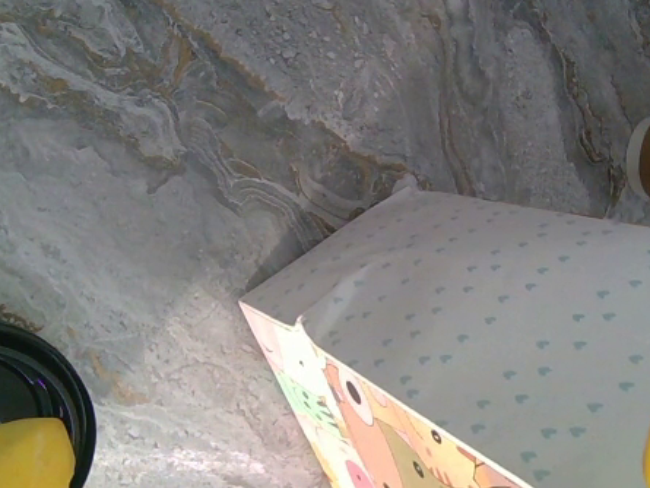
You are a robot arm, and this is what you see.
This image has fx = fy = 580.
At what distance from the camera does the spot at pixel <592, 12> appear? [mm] 366mm from the camera.
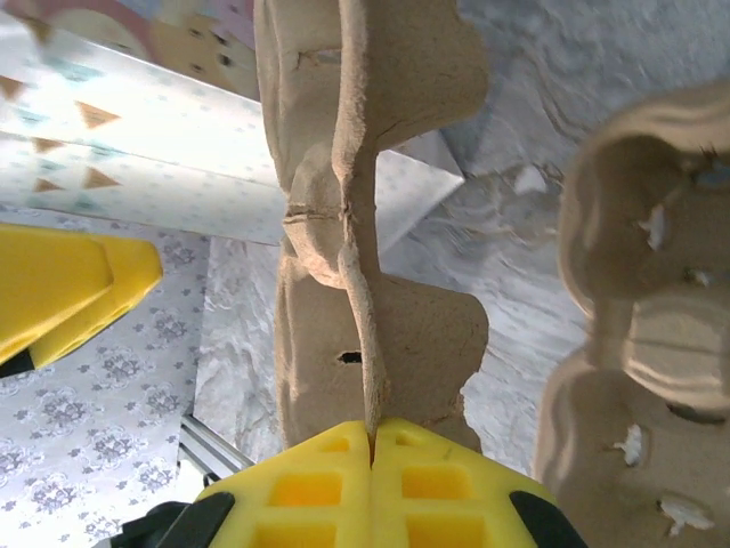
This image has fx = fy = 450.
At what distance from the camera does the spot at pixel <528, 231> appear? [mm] 283mm from the camera.
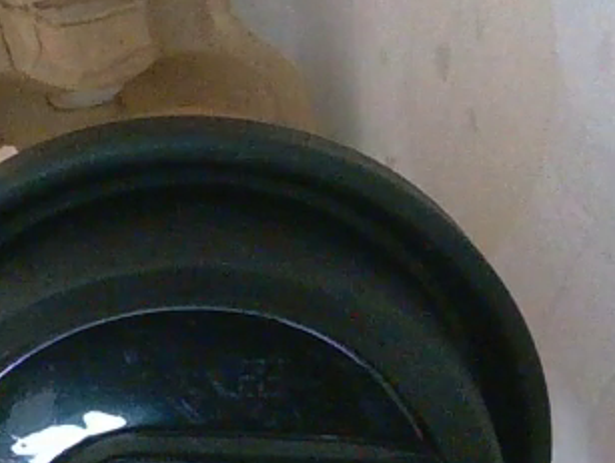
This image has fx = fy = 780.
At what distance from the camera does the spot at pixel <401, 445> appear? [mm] 80mm from the camera.
